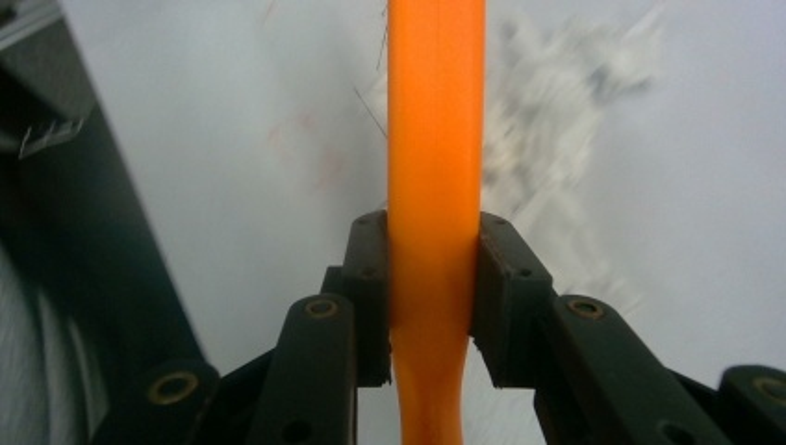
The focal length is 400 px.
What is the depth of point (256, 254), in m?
0.220
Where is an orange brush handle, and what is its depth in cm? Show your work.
Location: (434, 50)
Opposite edges: (390, 222), (477, 222)
Apparent size = 477 - 390 = 87 px
True size ~ 2.0 cm
Depth = focal length * true size / apparent size = 400 * 2.0 / 87 = 9.2 cm
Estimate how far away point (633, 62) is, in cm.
22.0
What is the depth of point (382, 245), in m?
0.091
